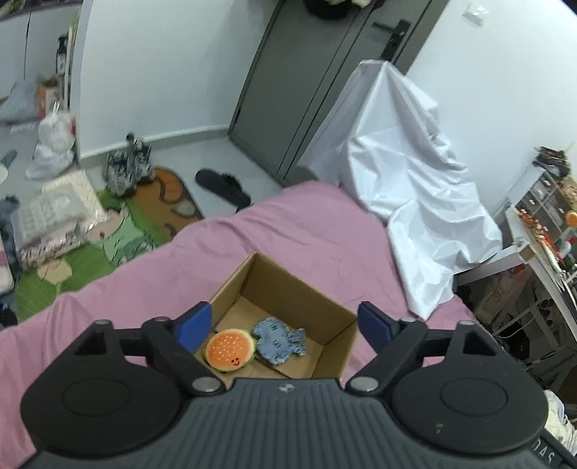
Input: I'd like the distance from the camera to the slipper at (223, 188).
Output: I'd estimate 1.16 metres.
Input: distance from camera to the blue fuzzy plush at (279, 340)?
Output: It's roughly 0.31 metres from the lens.
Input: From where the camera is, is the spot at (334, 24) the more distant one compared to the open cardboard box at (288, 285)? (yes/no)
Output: yes
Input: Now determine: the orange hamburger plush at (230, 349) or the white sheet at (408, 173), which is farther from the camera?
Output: Probably the white sheet.
